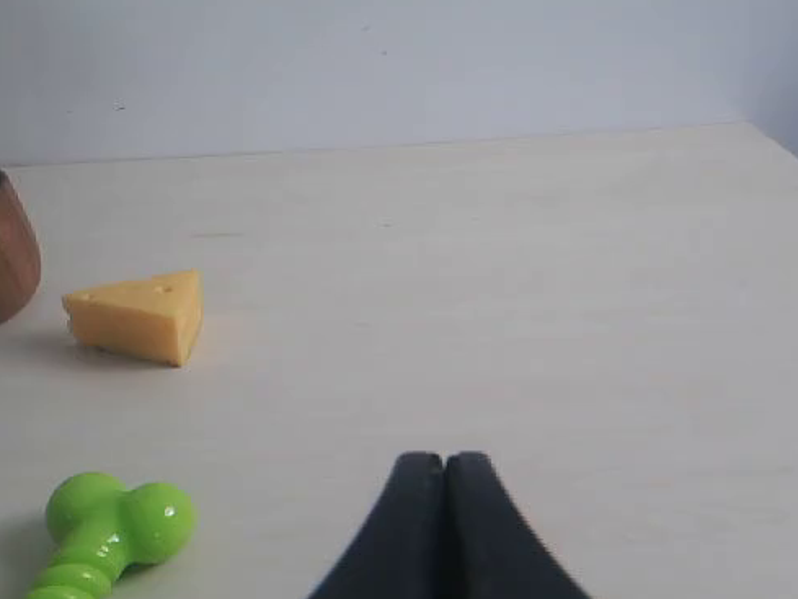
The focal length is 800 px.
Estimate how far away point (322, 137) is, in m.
0.664
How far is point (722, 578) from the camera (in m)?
0.317
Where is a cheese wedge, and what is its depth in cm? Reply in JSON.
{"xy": [139, 315], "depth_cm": 41.7}
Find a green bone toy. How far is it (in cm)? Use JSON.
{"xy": [72, 573], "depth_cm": 28.8}
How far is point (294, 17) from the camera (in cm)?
60.6
